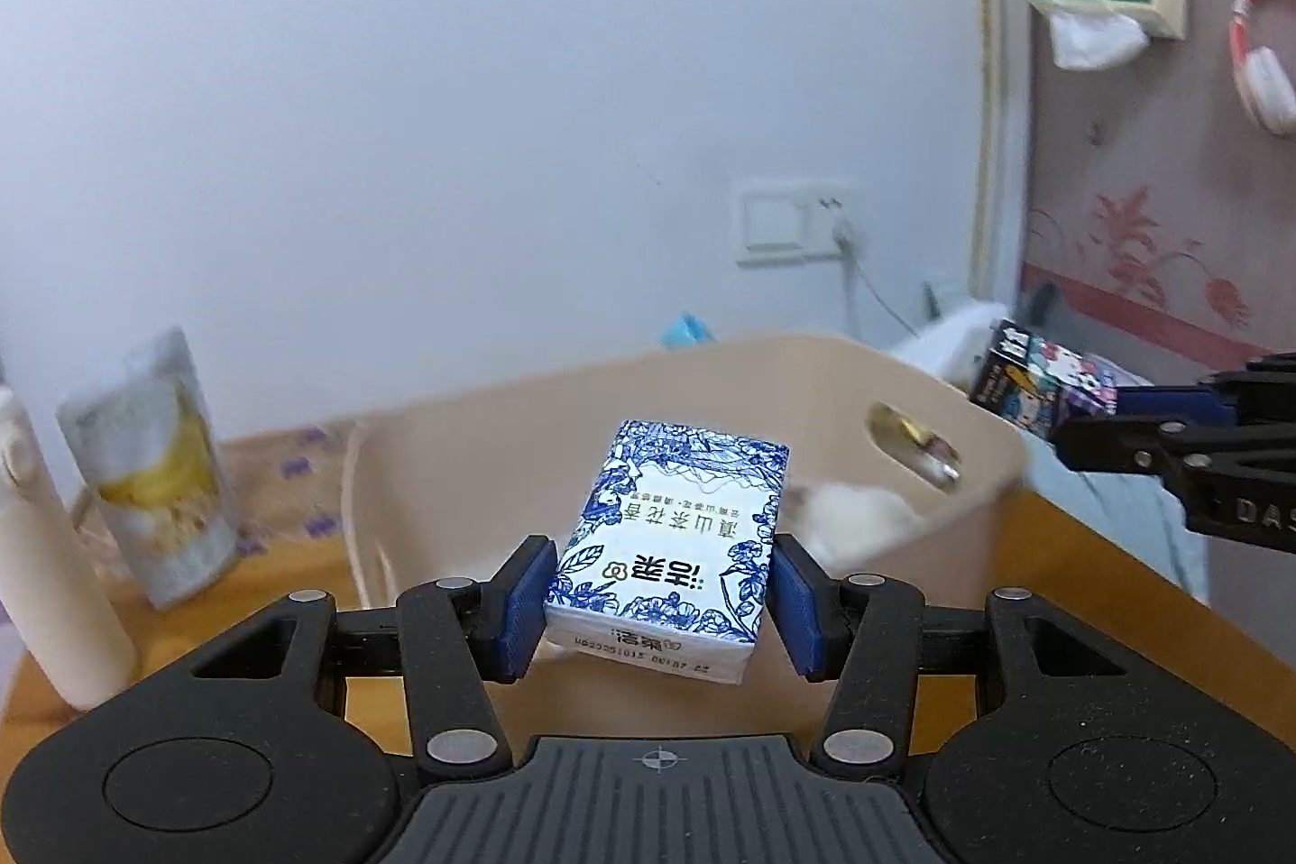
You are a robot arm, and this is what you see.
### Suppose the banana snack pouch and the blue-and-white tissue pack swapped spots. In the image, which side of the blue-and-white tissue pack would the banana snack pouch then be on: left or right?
right

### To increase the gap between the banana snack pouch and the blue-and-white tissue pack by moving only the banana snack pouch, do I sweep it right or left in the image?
left

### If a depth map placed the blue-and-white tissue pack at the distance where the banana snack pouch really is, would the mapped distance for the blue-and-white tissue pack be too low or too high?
too high

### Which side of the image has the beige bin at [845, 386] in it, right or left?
right

